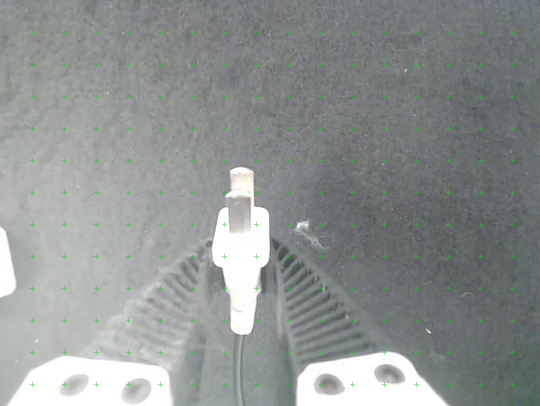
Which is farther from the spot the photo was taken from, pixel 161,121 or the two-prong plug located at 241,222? Pixel 161,121.
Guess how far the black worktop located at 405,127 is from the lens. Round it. 18 centimetres.
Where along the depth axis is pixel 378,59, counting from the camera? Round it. 18 centimetres.
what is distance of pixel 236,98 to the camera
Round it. 18 centimetres.
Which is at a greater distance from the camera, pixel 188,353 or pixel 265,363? Pixel 265,363.
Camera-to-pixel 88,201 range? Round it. 17 centimetres.
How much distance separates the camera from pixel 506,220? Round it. 18 centimetres.
